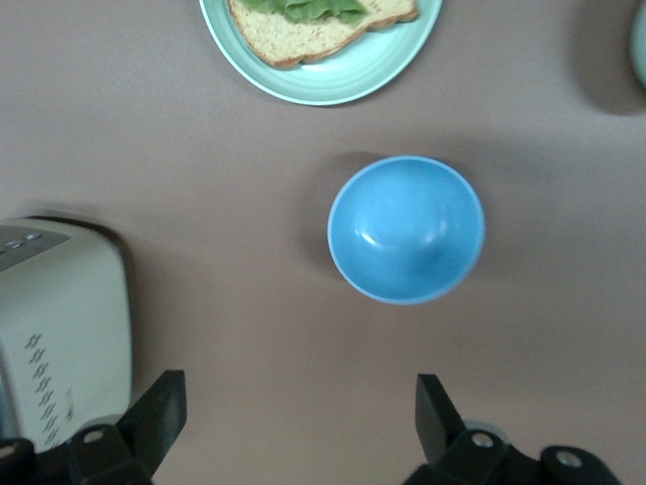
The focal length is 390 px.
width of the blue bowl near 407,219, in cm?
Roughly 13.5 centimeters.
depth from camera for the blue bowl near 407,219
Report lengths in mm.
Roughly 387 millimeters.
